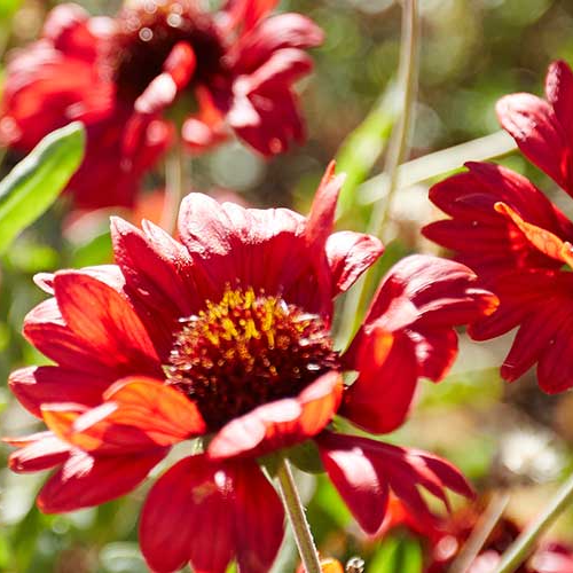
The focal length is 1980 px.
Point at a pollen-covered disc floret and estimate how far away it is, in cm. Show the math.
Position in the image: (248, 353)
Edges: (167, 377), (328, 331)
Size in pixels = √((328 - 167)² + (377 - 331)²) = 167 px
Real size ≈ 2.5 cm
Depth = focal length · real size / size in pixels = 1980 · 2.5 / 167 = 29.6 cm
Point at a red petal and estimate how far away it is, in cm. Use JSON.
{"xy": [557, 133], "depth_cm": 30.0}
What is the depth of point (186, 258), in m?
0.290
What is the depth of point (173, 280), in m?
0.291
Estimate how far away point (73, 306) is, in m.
0.274
